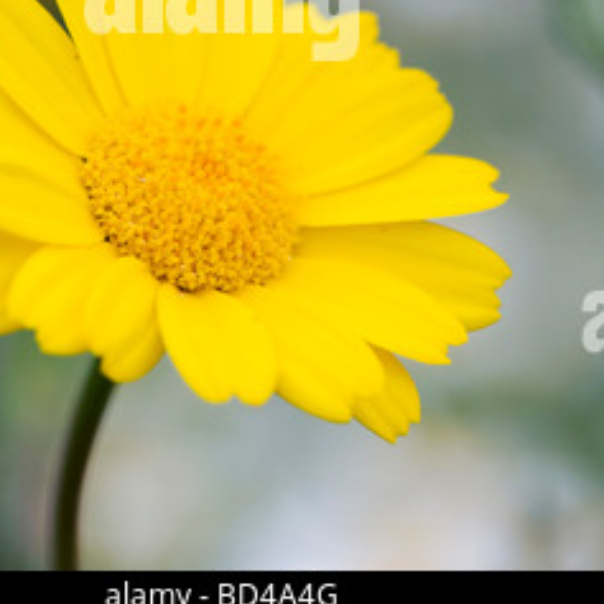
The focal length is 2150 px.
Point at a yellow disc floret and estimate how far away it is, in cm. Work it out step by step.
Pixel: (189, 197)
Opposite edges: (93, 141), (289, 256)
Size in pixels = sqrt((289 - 93)^2 + (256 - 141)^2) = 227 px
Actual size ≈ 1.6 cm
Depth = focal length * actual size / size in pixels = 2150 * 1.6 / 227 = 15.2 cm
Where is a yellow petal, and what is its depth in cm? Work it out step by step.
Pixel: (409, 194)
Opposite edges: (299, 212), (498, 174)
Size in pixels = sqrt((498 - 299)^2 + (212 - 174)^2) = 203 px
Actual size ≈ 1.4 cm
Depth = focal length * actual size / size in pixels = 2150 * 1.4 / 203 = 14.8 cm
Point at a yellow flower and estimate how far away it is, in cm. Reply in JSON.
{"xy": [205, 200], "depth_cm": 15.3}
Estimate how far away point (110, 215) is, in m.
0.148
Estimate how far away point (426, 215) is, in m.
0.150
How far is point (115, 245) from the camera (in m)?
0.147
